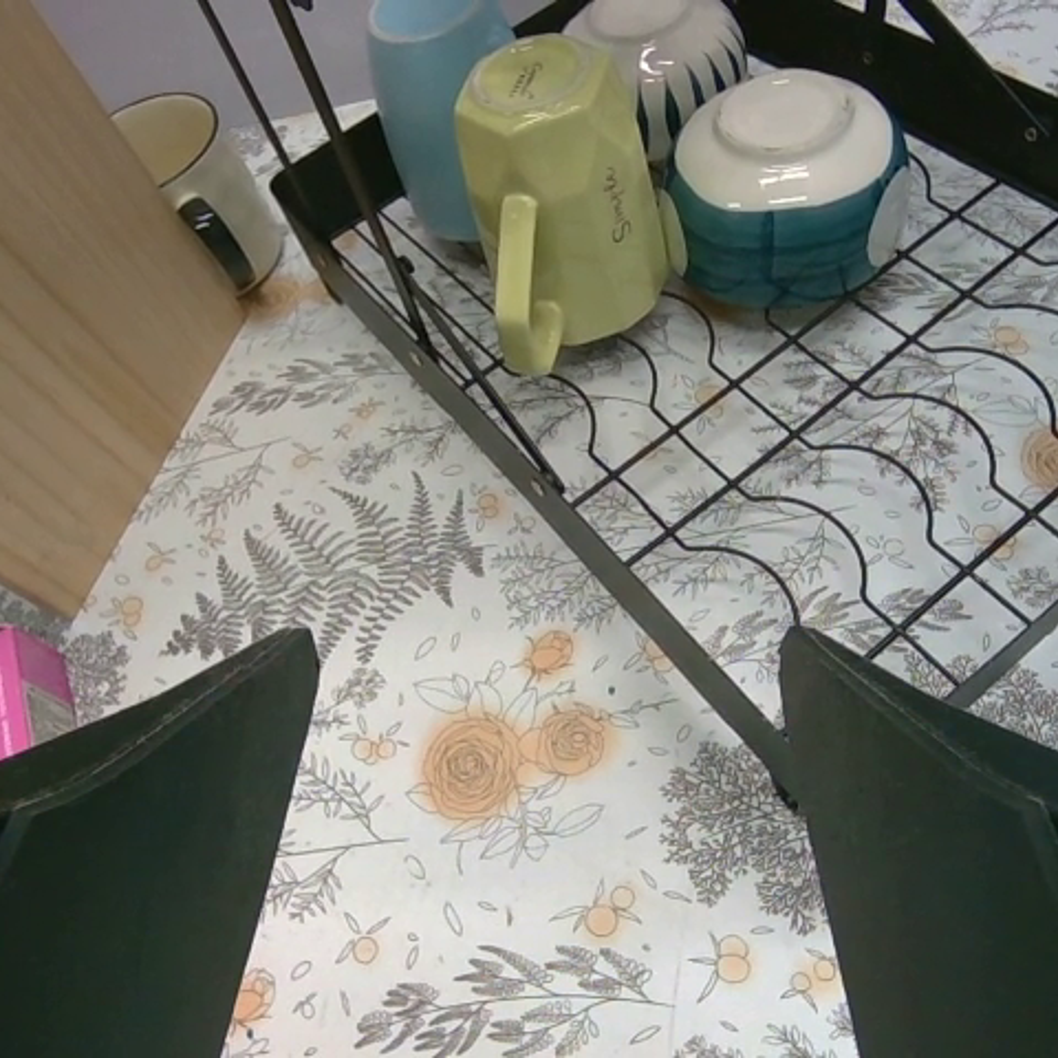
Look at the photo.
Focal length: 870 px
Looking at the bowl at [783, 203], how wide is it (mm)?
105mm
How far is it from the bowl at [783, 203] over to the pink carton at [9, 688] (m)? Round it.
0.38m
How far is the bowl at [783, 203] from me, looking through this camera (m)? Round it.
0.36m
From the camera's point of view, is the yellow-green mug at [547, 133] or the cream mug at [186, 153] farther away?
the cream mug
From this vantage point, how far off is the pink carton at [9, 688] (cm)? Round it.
36cm
